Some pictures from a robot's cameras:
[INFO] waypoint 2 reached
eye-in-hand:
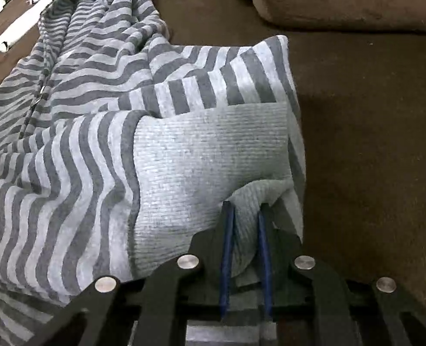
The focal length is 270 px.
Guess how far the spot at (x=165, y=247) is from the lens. Approximately 12.4 cm.
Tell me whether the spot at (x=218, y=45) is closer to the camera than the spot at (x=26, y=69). Yes.
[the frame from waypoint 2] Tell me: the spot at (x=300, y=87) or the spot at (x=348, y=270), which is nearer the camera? The spot at (x=348, y=270) is in front.
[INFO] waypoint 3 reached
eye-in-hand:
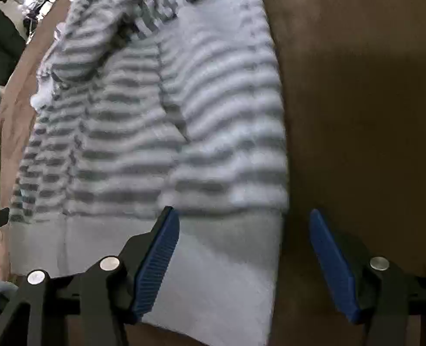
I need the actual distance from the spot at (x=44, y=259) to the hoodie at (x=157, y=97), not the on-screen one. They're about 21.2 cm apart.
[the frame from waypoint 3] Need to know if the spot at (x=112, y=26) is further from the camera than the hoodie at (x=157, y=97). Yes.
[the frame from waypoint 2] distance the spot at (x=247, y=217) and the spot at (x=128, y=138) 8.5 cm
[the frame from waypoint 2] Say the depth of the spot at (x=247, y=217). Roughly 11.1 cm.
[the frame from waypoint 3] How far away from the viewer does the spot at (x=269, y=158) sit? Approximately 13.0 cm.
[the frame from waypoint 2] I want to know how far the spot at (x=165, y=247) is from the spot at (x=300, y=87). Looks like 13.3 cm.
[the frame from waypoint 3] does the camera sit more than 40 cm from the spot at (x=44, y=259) No.
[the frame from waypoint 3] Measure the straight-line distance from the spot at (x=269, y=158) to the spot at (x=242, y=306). Looks like 7.6 cm.
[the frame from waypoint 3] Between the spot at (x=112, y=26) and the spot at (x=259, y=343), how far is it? I'd say 31.0 cm.
